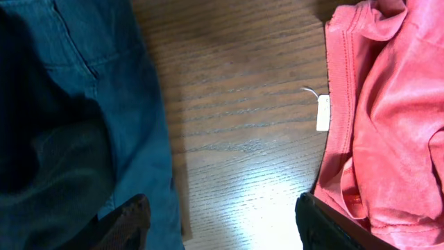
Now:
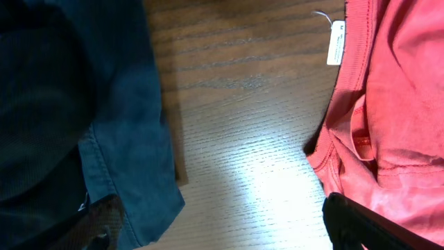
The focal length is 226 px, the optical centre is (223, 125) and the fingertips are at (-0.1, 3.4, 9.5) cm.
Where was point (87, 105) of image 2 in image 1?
[111, 179]
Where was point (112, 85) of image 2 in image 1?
[132, 159]
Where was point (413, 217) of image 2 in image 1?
out of view
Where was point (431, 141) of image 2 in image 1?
[416, 201]
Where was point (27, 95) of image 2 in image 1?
[66, 174]
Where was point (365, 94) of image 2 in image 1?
[353, 157]
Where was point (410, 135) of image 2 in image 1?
[396, 195]
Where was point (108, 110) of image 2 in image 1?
[127, 181]
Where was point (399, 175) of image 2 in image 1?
[391, 234]
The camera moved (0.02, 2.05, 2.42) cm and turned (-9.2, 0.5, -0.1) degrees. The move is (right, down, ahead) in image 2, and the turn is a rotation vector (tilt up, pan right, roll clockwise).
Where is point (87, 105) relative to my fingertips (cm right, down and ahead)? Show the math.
Same point in image 1: (111, 179)
Lens distortion: small
Corrected for the turn = (111, 179) rotated by (9.2, -0.5, 0.1) degrees = (111, 142)
Disparity in y = 142 - 105 = 37 px
Pixels from centre = 142 - 125 = 17 px
Depth = (focal length * move down - pixels from centre * move ahead) / disparity = (226 * 2.05 - 17 * 2.42) / 37 = (463.3 - 41.14) / 37 = 422.16 / 37 = 11.4 cm
Right of the camera = (x - centre x) * depth / focal length = (87 - 223) * 11.4 / 226 = -6.9 cm
Down from the camera = (y - centre y) * depth / focal length = (105 - 125) * 11.4 / 226 = -1.0 cm
Offset = (right, down, depth) - fingertips = (-6.9, -1.0, 11.4) - (-0.1, 3.4, 9.5) = (-6.8, -4.4, 1.9) cm
Between the fingers? no
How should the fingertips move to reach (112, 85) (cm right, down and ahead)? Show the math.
Same point in image 1: (132, 159)
Lens distortion: small
Corrected for the turn = (132, 159) rotated by (9.2, -0.5, 0.1) degrees = (131, 122)
Disparity in y = 122 - 85 = 37 px
Pixels from centre = 122 - 125 = -3 px
Depth = (focal length * move down - pixels from centre * move ahead) / disparity = (226 * 2.05 - (-3) * 2.42) / 37 = (463.3 - (-7.26)) / 37 = 470.56 / 37 = 12.7 cm
Right of the camera = (x - centre x) * depth / focal length = (112 - 223) * 12.7 / 226 = -6.2 cm
Down from the camera = (y - centre y) * depth / focal length = (85 - 125) * 12.7 / 226 = -2.2 cm
Offset = (right, down, depth) - fingertips = (-6.2, -2.2, 12.7) - (-0.1, 3.4, 9.5) = (-6.1, -5.6, 3.2) cm
Between the fingers? no
